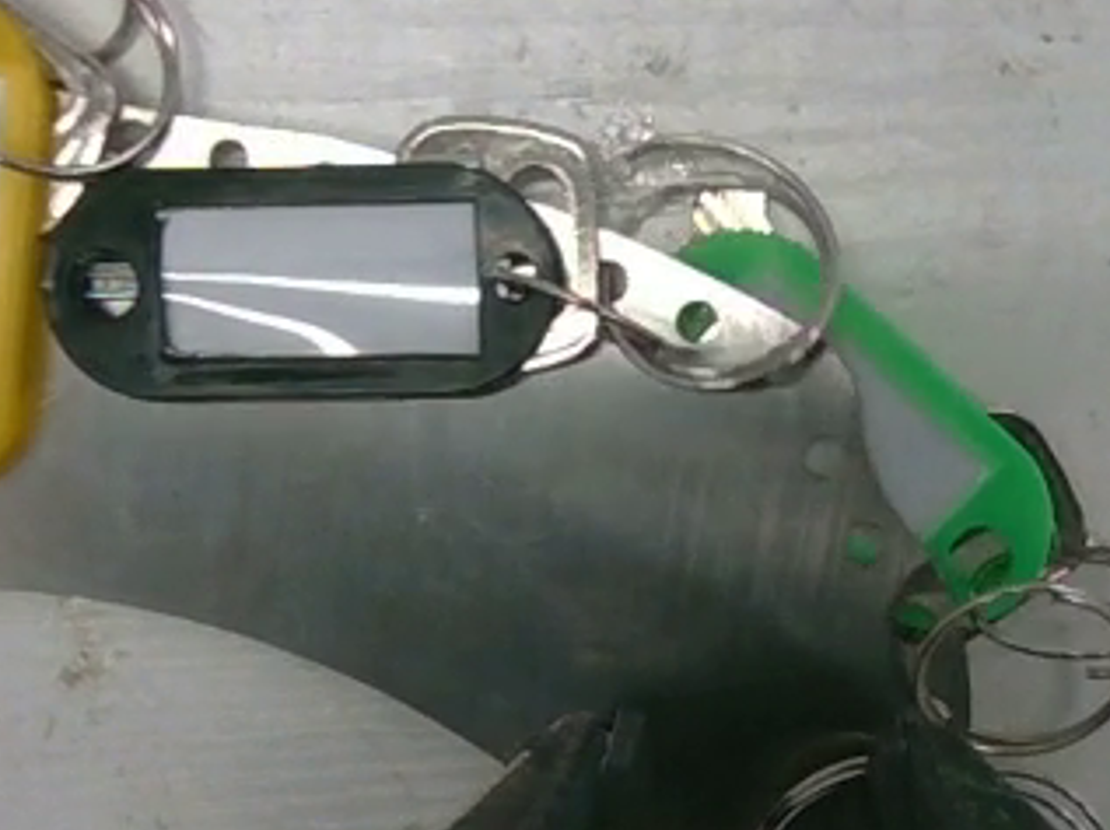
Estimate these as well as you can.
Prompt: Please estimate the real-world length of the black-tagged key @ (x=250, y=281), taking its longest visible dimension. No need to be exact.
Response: 49 mm

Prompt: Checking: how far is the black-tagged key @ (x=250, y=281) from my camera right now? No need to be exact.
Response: 149 mm

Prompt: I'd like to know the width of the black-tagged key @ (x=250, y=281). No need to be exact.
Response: 22 mm

